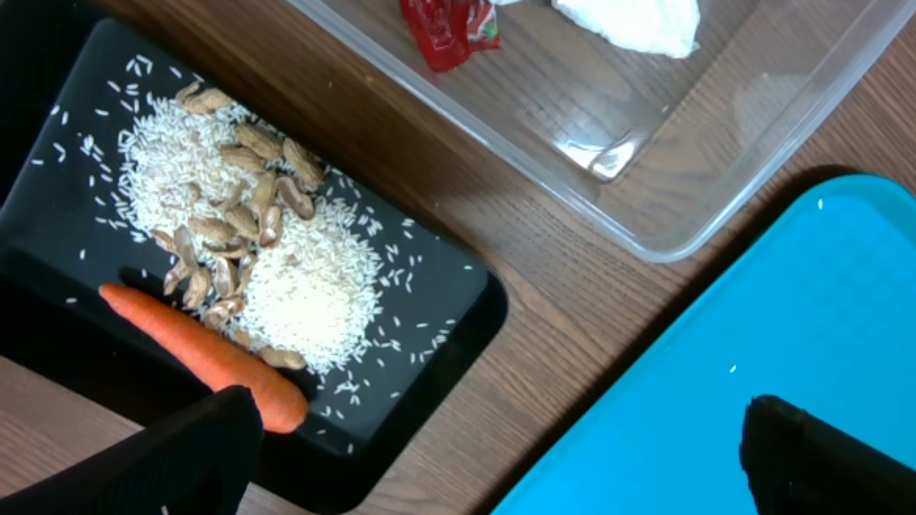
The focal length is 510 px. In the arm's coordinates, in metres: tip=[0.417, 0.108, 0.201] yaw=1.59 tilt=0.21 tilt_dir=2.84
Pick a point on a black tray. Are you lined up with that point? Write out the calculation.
Black tray: pixel (68, 47)
Where the gripper would land: (478, 200)
Error right in the image ≈ -0.208 m
Error up in the image ≈ 0.080 m
Image right, in the arm's axes = (cos(yaw), sin(yaw)) = (cos(1.59), sin(1.59)) = (-0.019, 1.000)
Image up, in the arm's axes = (-sin(yaw), cos(yaw)) = (-1.000, -0.019)
Move = error right × image right + error up × image up = -0.208 × (-0.019, 1.000) + 0.080 × (-1.000, -0.019) = (-0.076, -0.210) m
Target = tip + move = (0.417, 0.108) + (-0.076, -0.210) = (0.341, -0.102) m
Length of the move = √((-0.076)² + (-0.210)²) = 0.223 m
Lined up (within 0.02 m)? 0.223 ≥ 0.02, so no
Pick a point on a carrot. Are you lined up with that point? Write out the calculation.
Carrot: pixel (216, 360)
Where the gripper would land: (478, 200)
Error right in the image ≈ -0.152 m
Error up in the image ≈ -0.091 m
Image right, in the arm's axes = (cos(yaw), sin(yaw)) = (cos(1.59), sin(1.59)) = (-0.019, 1.000)
Image up, in the arm's axes = (-sin(yaw), cos(yaw)) = (-1.000, -0.019)
Move = error right × image right + error up × image up = -0.152 × (-0.019, 1.000) + (-0.091) × (-1.000, -0.019) = (0.094, -0.150) m
Target = tip + move = (0.417, 0.108) + (0.094, -0.150) = (0.511, -0.042) m
Length of the move = √(0.094² + (-0.150)²) = 0.177 m
Lined up (within 0.02 m)? 0.177 ≥ 0.02, so no
